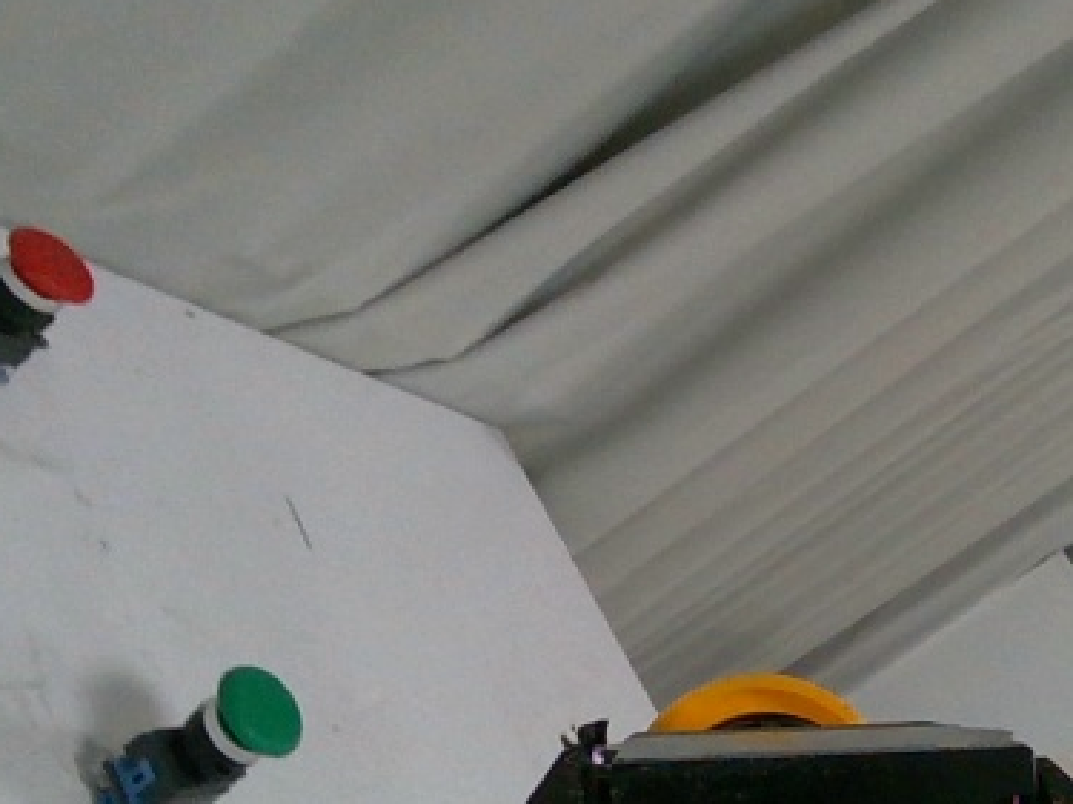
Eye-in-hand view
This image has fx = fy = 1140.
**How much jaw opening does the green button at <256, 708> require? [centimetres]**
Around 3.7 cm

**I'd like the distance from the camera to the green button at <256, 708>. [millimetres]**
Around 414 mm

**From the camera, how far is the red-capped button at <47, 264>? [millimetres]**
Around 466 mm

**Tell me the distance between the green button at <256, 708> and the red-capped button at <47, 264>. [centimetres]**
Around 21.0 cm

